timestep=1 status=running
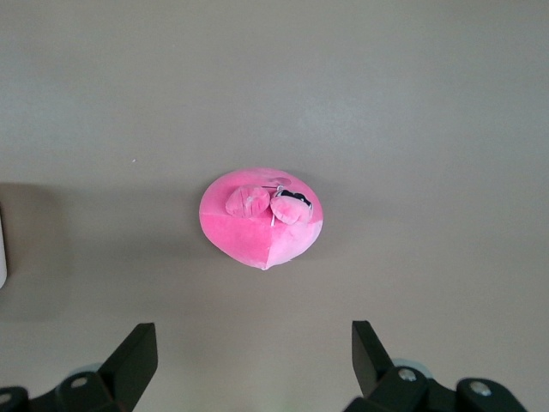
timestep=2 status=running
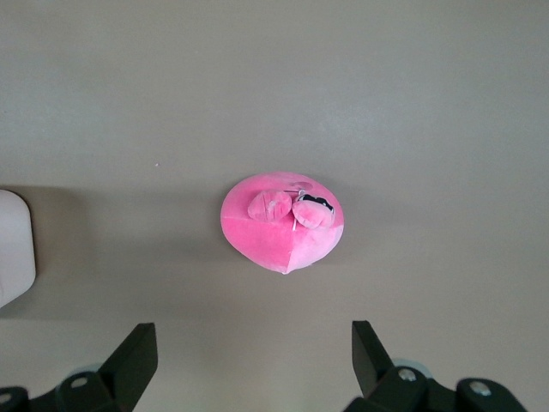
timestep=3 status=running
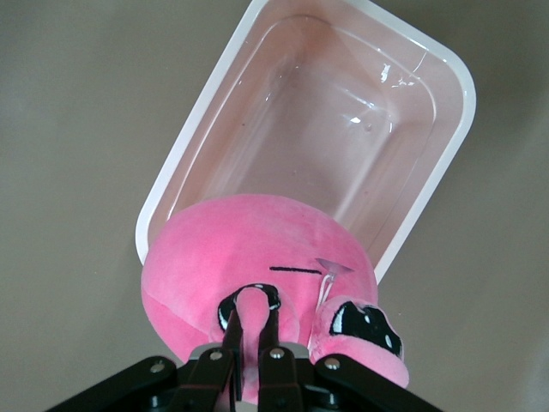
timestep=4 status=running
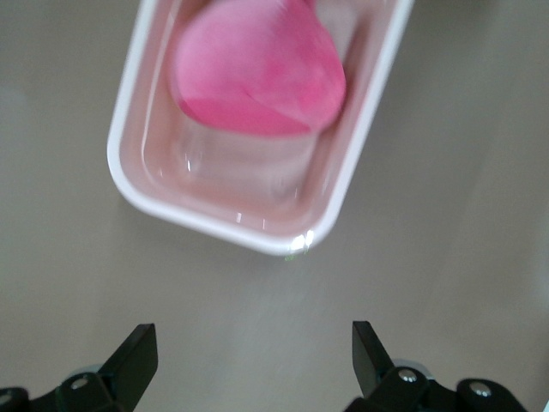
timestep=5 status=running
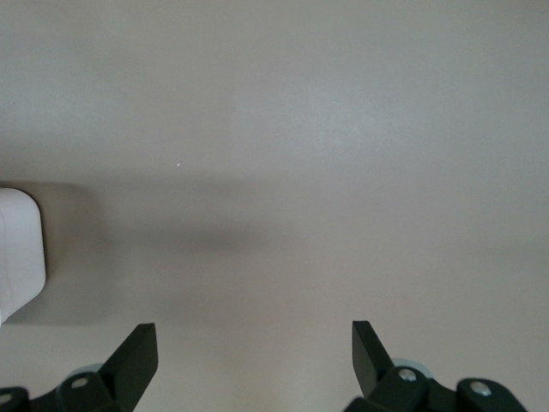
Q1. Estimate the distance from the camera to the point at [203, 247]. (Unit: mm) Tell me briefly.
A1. Roughly 565 mm from the viewpoint.

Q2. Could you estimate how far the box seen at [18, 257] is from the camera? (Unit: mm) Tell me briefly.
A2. It's 485 mm away.

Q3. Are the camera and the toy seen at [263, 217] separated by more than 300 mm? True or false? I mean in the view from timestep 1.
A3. True.

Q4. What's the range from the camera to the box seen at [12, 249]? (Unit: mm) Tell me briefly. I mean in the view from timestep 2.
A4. Approximately 539 mm.

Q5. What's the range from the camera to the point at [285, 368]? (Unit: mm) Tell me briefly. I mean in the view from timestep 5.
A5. That's 608 mm.

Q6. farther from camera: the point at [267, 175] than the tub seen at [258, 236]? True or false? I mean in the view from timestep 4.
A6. True.

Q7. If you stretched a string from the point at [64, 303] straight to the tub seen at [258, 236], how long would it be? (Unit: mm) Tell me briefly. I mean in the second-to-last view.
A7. About 354 mm, straight-line.

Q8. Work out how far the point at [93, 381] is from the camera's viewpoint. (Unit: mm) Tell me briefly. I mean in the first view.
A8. That's 107 mm.

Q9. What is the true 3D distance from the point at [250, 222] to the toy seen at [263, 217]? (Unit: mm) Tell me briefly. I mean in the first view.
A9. Estimated: 19 mm.

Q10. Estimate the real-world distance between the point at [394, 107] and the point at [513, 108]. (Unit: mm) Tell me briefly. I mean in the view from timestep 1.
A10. Looks like 203 mm.

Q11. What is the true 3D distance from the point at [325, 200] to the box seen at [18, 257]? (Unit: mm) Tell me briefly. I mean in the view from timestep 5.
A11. Roughly 474 mm in a straight line.

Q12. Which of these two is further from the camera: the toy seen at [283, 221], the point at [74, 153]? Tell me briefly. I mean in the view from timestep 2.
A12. The farther one is the point at [74, 153].

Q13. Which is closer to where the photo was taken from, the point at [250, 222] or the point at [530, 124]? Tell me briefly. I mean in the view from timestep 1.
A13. The closer one is the point at [250, 222].

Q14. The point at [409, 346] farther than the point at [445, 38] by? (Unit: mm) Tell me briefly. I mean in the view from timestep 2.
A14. The point at [409, 346] sits 90 mm further back.

